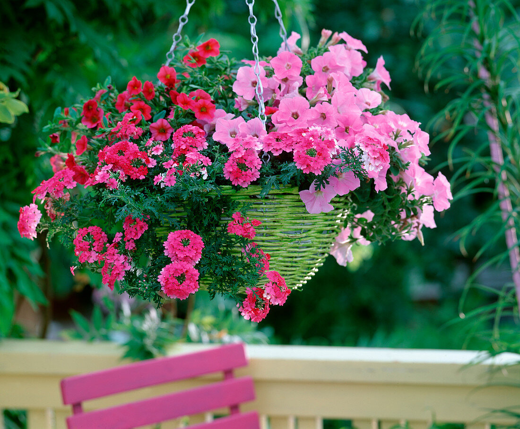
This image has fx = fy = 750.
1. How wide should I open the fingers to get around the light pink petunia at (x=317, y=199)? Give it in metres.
Close to 0.050 metres.
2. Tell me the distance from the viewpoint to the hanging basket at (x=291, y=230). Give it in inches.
43.7 inches.
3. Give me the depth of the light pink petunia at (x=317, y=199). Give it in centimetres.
106.8 centimetres or so.
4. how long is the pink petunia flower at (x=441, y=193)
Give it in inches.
Maybe 2.4 inches.
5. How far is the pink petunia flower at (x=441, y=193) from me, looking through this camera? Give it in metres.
Roughly 1.166 metres from the viewpoint.
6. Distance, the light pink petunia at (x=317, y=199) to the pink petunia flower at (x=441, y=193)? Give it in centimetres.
Estimated: 22.3 centimetres.
